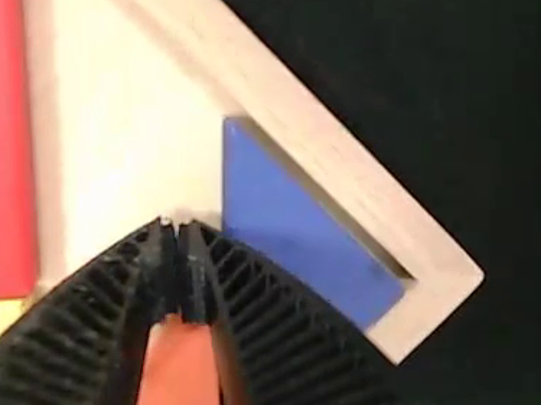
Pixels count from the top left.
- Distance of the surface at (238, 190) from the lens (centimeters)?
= 12.5
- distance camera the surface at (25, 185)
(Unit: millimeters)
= 117
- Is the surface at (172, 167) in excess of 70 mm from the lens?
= Yes.
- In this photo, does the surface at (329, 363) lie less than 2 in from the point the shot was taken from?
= No.
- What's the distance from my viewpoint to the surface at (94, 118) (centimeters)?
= 11.9
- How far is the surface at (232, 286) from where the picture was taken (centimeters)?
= 11.0
